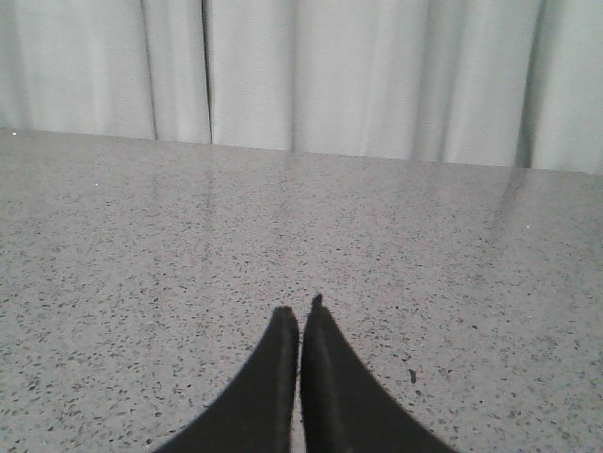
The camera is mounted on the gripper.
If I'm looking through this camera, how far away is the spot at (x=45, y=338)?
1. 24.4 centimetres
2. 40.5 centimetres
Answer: 1
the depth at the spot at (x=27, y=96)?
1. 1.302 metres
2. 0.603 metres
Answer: 2
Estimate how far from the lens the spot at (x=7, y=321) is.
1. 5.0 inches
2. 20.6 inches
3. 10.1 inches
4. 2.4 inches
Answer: 3
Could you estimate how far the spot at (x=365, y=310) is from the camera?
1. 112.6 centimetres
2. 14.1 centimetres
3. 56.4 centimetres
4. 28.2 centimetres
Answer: 4
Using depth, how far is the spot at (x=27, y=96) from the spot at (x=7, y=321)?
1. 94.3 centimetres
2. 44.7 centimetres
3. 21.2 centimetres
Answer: 2
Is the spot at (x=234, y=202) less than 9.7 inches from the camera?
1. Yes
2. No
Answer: 2
